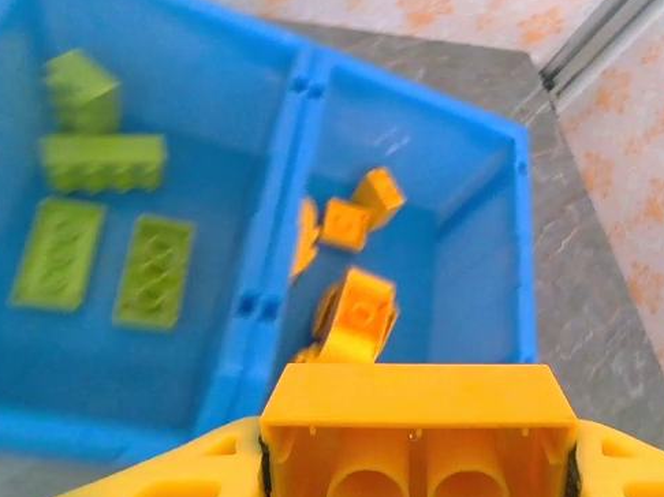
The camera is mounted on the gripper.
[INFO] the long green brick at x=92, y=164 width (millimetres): 33
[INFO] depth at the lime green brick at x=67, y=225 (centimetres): 31.5
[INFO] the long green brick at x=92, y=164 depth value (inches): 12.4
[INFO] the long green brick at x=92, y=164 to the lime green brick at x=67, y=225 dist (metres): 0.039
